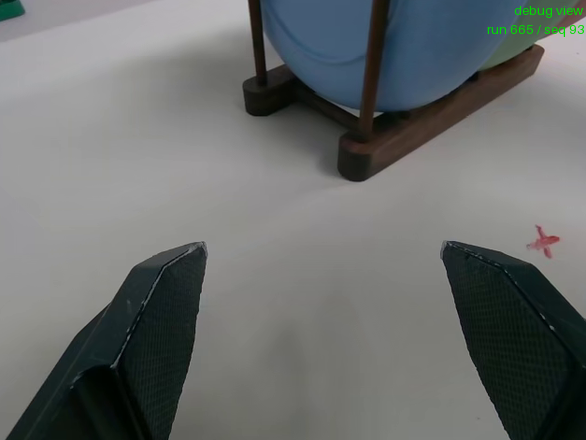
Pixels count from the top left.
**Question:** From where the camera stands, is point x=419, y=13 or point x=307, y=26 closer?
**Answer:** Point x=419, y=13

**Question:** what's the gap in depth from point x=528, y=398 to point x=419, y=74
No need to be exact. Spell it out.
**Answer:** One hundred nine millimetres

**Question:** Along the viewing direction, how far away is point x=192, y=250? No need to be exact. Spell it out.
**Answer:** Ninety-two millimetres

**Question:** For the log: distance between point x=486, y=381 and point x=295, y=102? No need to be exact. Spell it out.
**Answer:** Two hundred thirty millimetres

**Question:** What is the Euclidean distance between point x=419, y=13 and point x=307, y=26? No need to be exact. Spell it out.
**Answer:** Seventy-one millimetres

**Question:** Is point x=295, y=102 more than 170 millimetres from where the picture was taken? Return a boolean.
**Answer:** True

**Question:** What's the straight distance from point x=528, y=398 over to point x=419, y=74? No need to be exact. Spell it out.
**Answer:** One hundred fifty-one millimetres

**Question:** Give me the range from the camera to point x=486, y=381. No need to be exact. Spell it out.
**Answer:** Eighty-two millimetres

